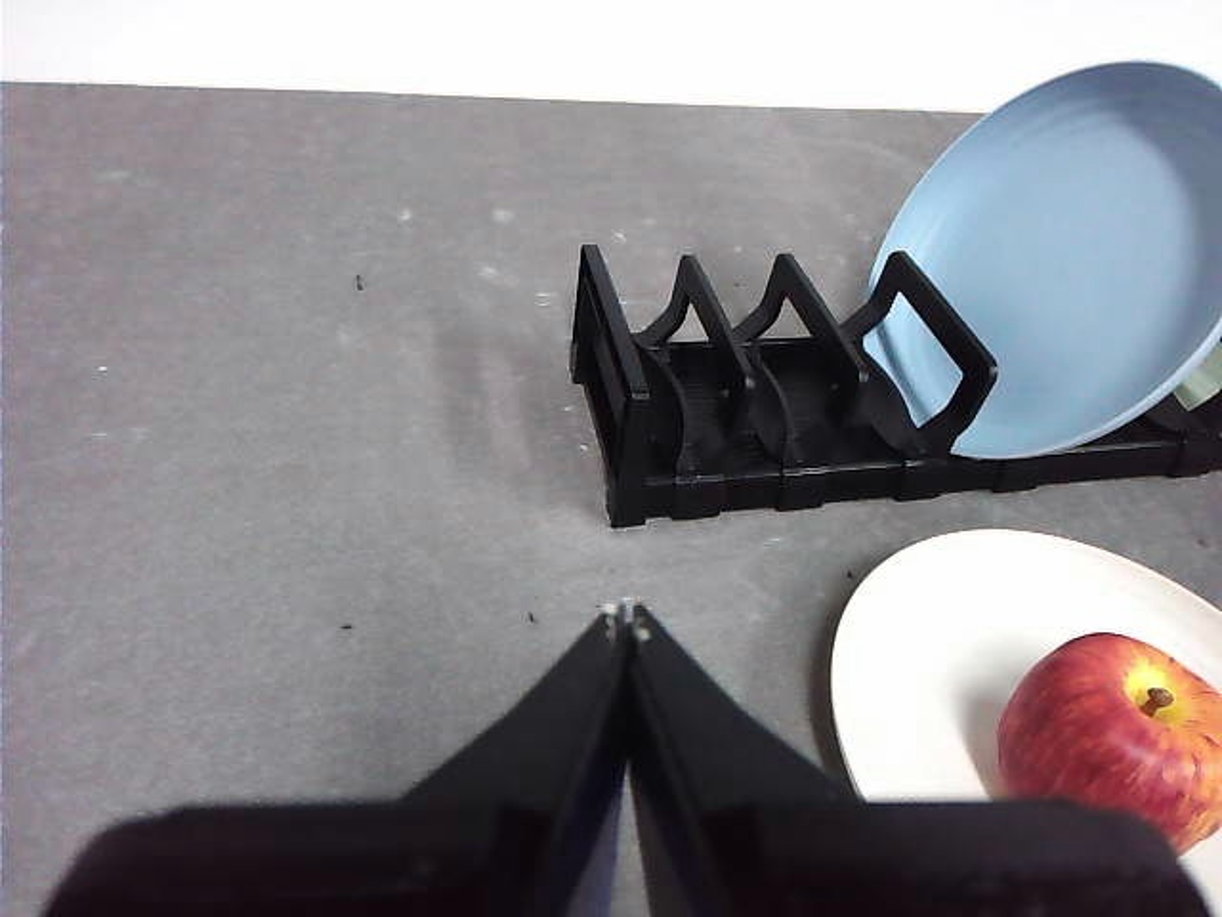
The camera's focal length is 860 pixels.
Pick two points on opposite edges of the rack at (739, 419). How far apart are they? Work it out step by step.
Real size ≈ 13.2 cm
Opposite edges: (896, 253), (896, 497)
Size in the image = 497 − 253 = 244 px
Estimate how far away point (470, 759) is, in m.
0.086
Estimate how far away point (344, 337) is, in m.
0.468
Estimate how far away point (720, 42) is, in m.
0.731
